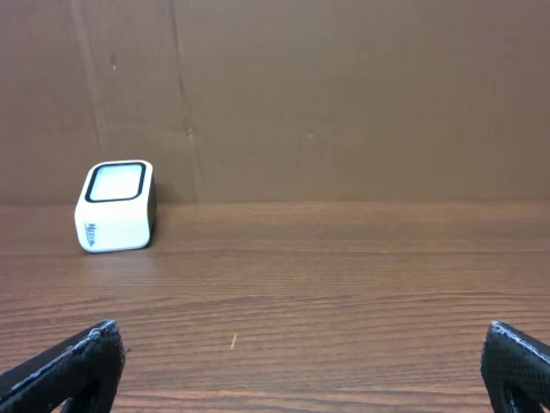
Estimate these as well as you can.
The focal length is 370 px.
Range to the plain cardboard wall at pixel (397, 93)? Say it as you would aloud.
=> fifty-seven centimetres
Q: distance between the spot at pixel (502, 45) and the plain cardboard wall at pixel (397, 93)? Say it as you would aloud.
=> seventeen centimetres
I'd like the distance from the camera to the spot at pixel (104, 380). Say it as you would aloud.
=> nine centimetres
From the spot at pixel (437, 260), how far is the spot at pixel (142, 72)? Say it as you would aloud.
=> fifty-one centimetres
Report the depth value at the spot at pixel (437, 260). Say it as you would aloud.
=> forty-six centimetres
